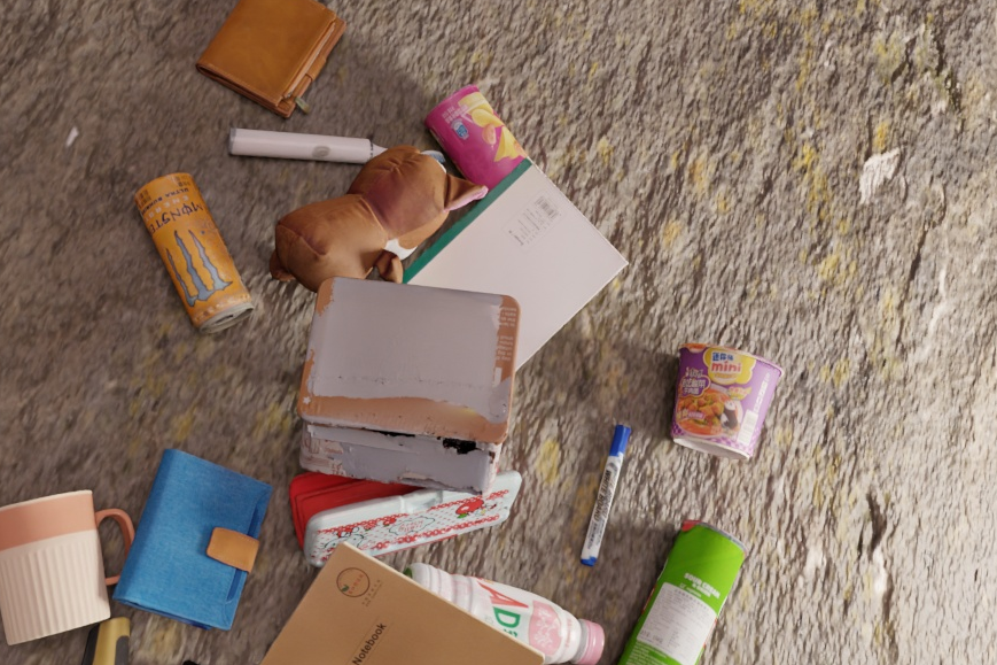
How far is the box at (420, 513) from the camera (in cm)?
95.9
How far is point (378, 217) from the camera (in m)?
0.951
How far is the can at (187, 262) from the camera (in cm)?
98.3
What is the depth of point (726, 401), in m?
1.039
